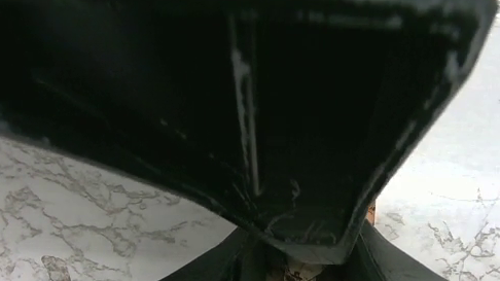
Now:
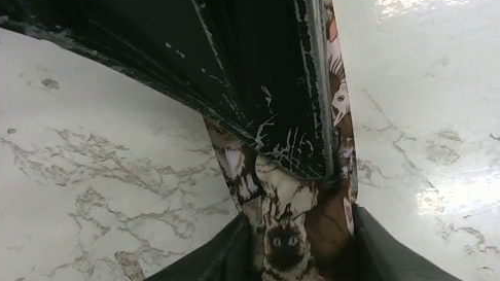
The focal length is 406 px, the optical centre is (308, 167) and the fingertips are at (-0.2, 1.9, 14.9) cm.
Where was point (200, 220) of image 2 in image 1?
[143, 243]
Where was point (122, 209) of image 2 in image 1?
[60, 215]
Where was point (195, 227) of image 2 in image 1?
[137, 249]
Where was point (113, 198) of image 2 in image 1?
[51, 202]
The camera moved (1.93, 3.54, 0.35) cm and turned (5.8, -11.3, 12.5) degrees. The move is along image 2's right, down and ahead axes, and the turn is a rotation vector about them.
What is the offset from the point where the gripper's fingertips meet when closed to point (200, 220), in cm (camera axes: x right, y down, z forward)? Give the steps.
Match in image 1: (143, 243)
Lens distortion: small
Without the rotation = (143, 243) rotated by (-5.8, 11.3, -12.5) degrees = (250, 306)
Parallax in y = 306 - 220 = 86 px
Pixels from centre = 306 - 167 = 139 px
Depth = (focal length × move down - pixels from centre × move ahead) / parallax = (406 × 3.54 - 139 × 0.35) / 86 = (1437.24 - 48.65) / 86 = 1388.59 / 86 = 16.1 cm
Right of the camera = (x - centre x) × depth / focal length = (200 - 308) × 16.1 / 406 = -4.3 cm
Down from the camera = (y - centre y) × depth / focal length = (220 - 167) × 16.1 / 406 = 2.1 cm
Offset = (right, down, depth) - fingertips = (-4.3, 2.1, 16.1) - (-0.2, 1.9, 14.9) = (-4.1, 0.2, 1.2) cm
Is that point where the fingertips would close? maybe
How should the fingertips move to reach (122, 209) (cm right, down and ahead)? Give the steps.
Match in image 1: (60, 215)
Lens distortion: small
Without the rotation = (60, 215) rotated by (-5.8, 11.3, -12.5) degrees = (174, 292)
Parallax in y = 292 - 209 = 83 px
Pixels from centre = 292 - 167 = 125 px
Depth = (focal length × move down - pixels from centre × move ahead) / parallax = (406 × 3.54 - 125 × 0.35) / 83 = (1437.24 - 43.75) / 83 = 1393.49 / 83 = 16.8 cm
Right of the camera = (x - centre x) × depth / focal length = (122 - 308) × 16.8 / 406 = -7.7 cm
Down from the camera = (y - centre y) × depth / focal length = (209 - 167) × 16.8 / 406 = 1.7 cm
Offset = (right, down, depth) - fingertips = (-7.7, 1.7, 16.8) - (-0.2, 1.9, 14.9) = (-7.5, -0.2, 1.9) cm
Is that point where the fingertips would close? no
